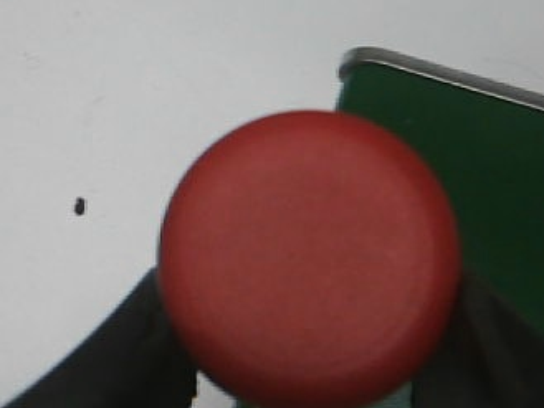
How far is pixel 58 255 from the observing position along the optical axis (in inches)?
11.30

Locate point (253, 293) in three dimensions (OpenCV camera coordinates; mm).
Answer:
(-2, 11, 102)

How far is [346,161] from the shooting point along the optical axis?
0.352ft

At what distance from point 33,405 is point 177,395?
0.028 m

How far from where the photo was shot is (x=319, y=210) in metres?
0.105

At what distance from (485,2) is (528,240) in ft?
0.452

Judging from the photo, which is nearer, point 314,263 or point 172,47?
point 314,263

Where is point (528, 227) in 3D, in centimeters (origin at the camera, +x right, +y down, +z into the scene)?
(7.0, 0.6, 22.2)

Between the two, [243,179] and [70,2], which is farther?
[70,2]

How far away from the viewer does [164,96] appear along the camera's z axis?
30.7cm

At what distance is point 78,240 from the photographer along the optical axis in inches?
11.37

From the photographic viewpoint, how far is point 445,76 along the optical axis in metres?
0.233

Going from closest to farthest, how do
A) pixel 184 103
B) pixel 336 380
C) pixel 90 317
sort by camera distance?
pixel 336 380 < pixel 90 317 < pixel 184 103

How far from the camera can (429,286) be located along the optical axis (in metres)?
0.103

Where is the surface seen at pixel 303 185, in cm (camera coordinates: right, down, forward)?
(0.4, -0.2, 10.6)

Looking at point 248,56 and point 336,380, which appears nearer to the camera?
point 336,380

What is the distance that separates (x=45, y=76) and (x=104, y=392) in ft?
0.793

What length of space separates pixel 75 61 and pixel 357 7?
11.3 centimetres

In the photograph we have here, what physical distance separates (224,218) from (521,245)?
0.137 m

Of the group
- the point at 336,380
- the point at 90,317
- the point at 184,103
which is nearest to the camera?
the point at 336,380

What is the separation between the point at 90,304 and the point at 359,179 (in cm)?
19.4

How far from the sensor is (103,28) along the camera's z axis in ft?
1.032

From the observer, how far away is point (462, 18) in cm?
32.0
